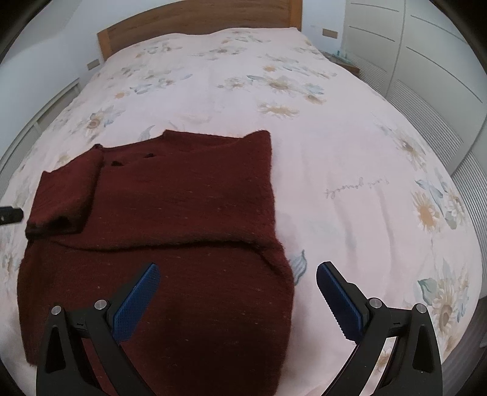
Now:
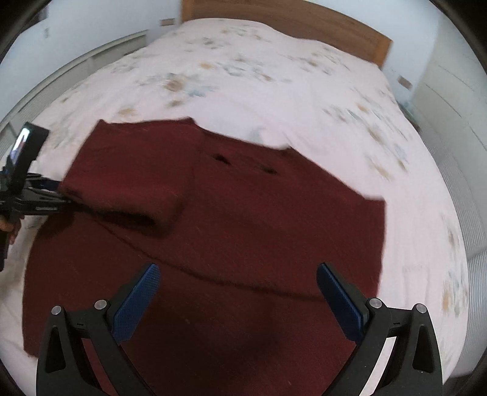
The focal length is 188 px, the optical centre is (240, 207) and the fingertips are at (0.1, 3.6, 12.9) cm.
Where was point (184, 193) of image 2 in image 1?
[85, 196]
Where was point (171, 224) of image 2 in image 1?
[81, 219]
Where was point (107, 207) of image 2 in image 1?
[45, 223]
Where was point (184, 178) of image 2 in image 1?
[86, 186]
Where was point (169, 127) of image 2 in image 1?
[81, 157]
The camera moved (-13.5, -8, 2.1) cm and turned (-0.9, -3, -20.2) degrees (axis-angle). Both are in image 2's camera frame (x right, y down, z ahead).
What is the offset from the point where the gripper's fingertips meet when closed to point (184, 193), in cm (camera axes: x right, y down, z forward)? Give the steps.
Same point in image 1: (85, 196)
Lens distortion: too large to triangulate
Depth by eye ≈ 19.7 cm
Right of the camera = (x − centre x) × depth / focal length = (184 − 240) × 19.7 / 188 = -5.9 cm
Down from the camera = (y − centre y) × depth / focal length = (193 − 207) × 19.7 / 188 = -1.5 cm
From the fingertips = (right, down, depth) − fingertips = (-5.9, -1.5, 19.7) − (0.1, 3.6, 12.9) = (-6.0, -5.1, 6.8) cm
Would the fingertips close on that exact spot? no
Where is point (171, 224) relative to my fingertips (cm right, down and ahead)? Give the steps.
Same point in image 1: (81, 219)
Lens distortion: too large to triangulate
Depth by eye ≈ 18.4 cm
Right of the camera ≈ -7.0 cm
Down from the camera ≈ 1.8 cm
From the fingertips = (right, down, depth) − fingertips = (-7.0, 1.8, 18.4) − (0.1, 3.6, 12.9) = (-7.1, -1.8, 5.5) cm
Would the fingertips close on that exact spot? no
